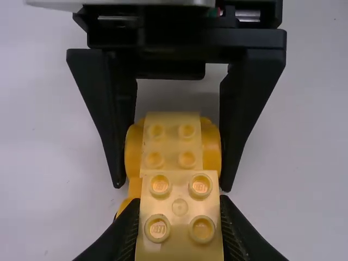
Am I right that the pale yellow two-by-two brick located at x=179, y=213 is closer to the camera than the point at x=121, y=94, or not?
Yes
how far apart the point at x=118, y=106 and the pale yellow two-by-two brick located at x=179, y=213
Straight-line distance, the point at x=118, y=106 to the pale yellow two-by-two brick located at x=179, y=213: 2.5 inches.
is the point at x=229, y=86 further away than 10 inches from cam
No
